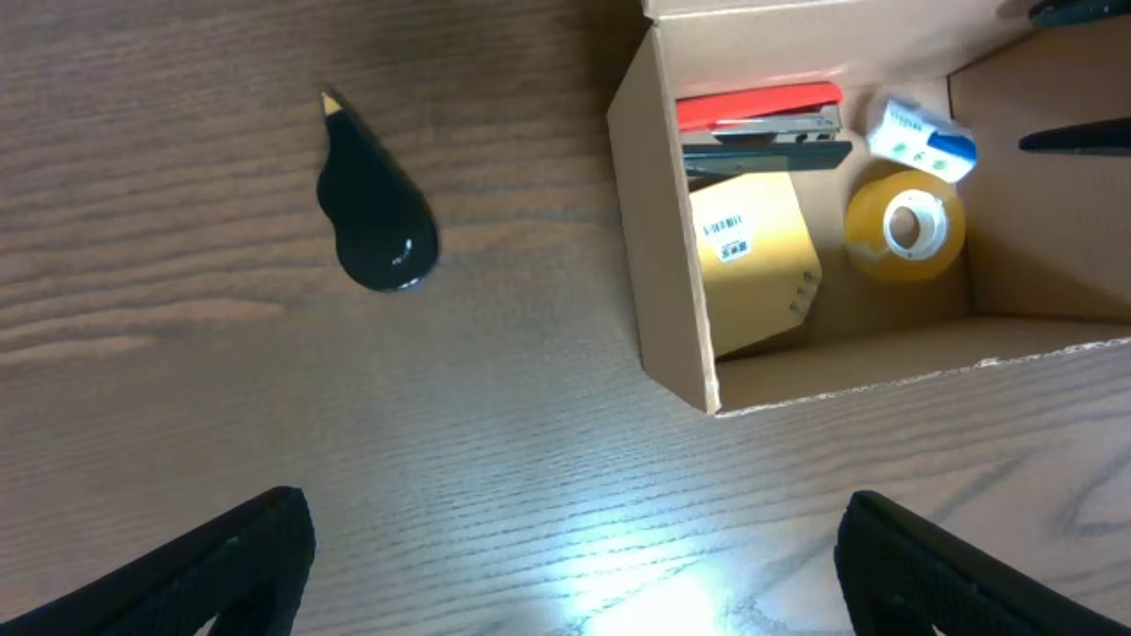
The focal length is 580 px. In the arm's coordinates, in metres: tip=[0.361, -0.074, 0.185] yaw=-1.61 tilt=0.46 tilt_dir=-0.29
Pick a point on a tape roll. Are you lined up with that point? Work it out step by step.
Tape roll: at (912, 196)
Going straight down, the gripper lands at: (521, 380)
Gap right in the picture ≈ 0.193 m
Gap up in the picture ≈ 0.095 m
Picture right, in the arm's axes = (cos(yaw), sin(yaw)) = (cos(-1.61), sin(-1.61)) = (-0.039, -0.999)
Picture up, in the arm's axes = (-sin(yaw), cos(yaw)) = (0.999, -0.039)
Move = gap right × picture right + gap up × picture up = 0.193 × (-0.039, -0.999) + 0.095 × (0.999, -0.039) = (0.087, -0.197) m
New position = tip + move = (0.361, -0.074) + (0.087, -0.197) = (0.448, -0.271) m
Distance to move = √(0.087² + (-0.197)²) = 0.215 m
Lined up (within 0.02 m)? 0.215 ≥ 0.02, so no
